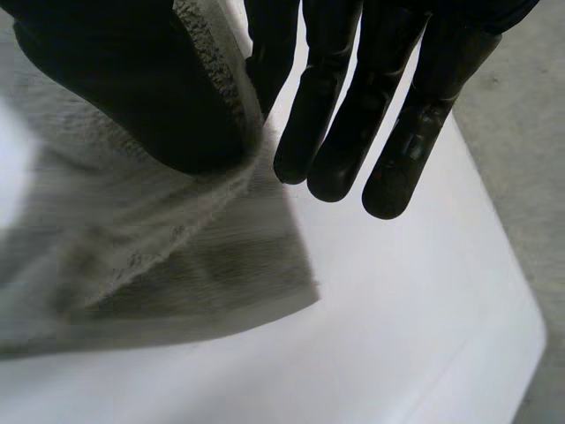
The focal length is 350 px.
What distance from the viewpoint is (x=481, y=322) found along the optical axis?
1.721 ft

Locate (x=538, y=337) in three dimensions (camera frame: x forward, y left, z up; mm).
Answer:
(585, -441, -219)

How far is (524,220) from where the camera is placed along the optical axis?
58.3cm

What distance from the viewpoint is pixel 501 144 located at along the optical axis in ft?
1.889

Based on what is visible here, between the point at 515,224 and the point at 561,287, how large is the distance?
0.399ft

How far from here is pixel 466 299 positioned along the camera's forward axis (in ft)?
1.711

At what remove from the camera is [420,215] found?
0.507m

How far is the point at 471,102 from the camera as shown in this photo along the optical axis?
0.592m

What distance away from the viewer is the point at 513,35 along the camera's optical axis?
0.526 meters

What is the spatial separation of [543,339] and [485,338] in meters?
0.164

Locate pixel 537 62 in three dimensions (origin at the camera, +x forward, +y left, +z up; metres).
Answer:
(0.514, -0.385, 0.219)

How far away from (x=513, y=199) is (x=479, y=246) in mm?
107

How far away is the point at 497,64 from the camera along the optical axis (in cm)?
55.0

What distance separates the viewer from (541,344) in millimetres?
585

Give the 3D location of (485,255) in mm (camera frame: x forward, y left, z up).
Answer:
(567, -338, -77)

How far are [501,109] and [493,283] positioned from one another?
0.283 m

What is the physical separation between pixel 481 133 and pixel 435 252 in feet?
0.796

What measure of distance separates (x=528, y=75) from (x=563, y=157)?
0.446 ft
